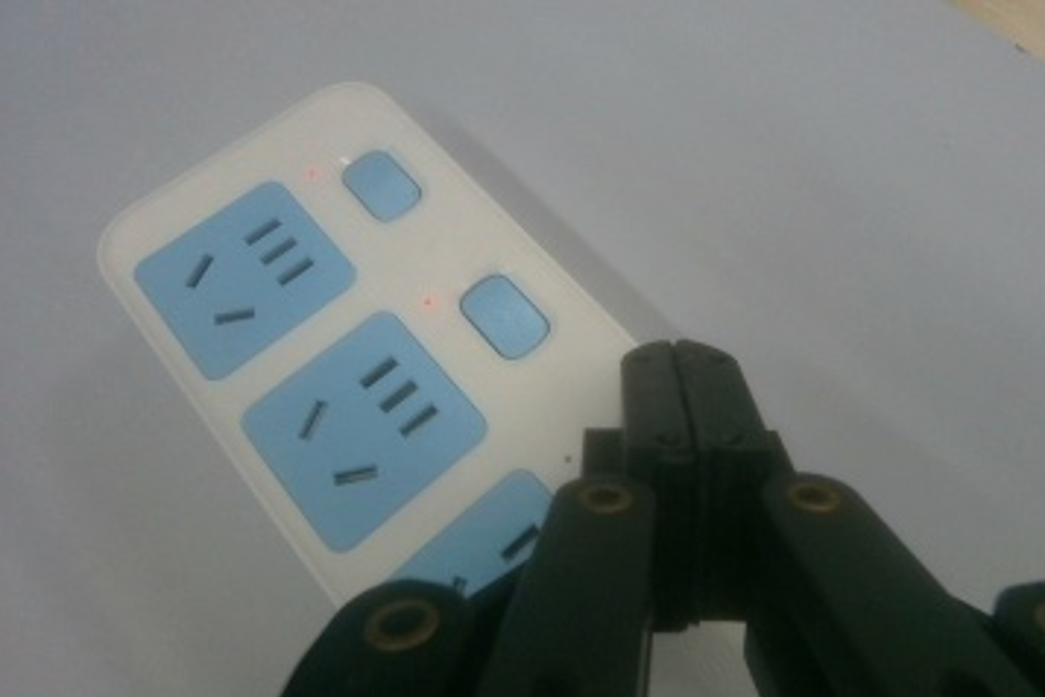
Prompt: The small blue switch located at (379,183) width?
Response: 11mm

